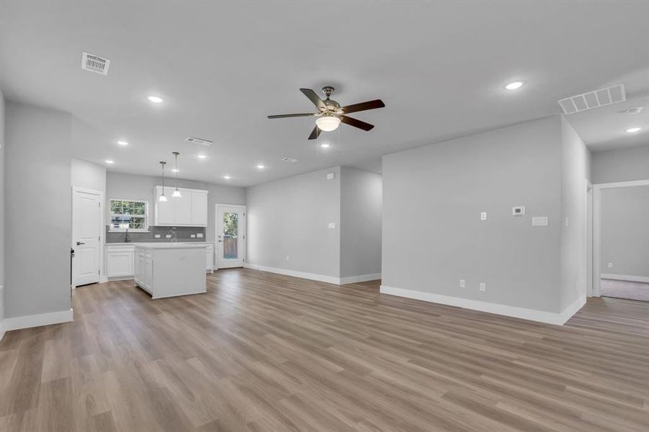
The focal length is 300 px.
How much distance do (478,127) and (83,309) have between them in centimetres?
703

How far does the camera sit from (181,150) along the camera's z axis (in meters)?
6.18

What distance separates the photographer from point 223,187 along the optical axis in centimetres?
1056

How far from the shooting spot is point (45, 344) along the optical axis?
3383 mm

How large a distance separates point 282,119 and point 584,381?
172 inches

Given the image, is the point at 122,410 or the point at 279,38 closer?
the point at 122,410

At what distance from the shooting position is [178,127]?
4809 mm

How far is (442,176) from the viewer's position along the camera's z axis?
5414mm

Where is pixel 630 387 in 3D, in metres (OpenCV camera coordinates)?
(2.51, 1.41, 2.46)

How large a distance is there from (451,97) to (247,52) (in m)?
2.43

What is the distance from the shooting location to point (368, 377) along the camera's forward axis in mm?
2592

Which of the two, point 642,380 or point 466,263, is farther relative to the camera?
point 466,263

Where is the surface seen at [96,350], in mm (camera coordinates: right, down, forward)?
(-2459, 1451, 3242)

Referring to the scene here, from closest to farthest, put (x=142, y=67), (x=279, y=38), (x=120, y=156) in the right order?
(x=279, y=38) → (x=142, y=67) → (x=120, y=156)

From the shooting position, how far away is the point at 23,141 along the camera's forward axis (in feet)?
13.1

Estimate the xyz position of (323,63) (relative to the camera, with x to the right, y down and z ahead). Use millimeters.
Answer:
(-14, -1486, 2928)

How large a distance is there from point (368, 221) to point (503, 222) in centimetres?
379

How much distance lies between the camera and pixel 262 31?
8.09ft

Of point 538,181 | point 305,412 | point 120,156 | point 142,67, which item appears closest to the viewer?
point 305,412

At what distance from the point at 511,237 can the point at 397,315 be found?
2080 mm

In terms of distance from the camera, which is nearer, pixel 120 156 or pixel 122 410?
pixel 122 410

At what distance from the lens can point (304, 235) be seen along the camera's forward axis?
329 inches

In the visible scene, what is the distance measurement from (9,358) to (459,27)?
521 cm
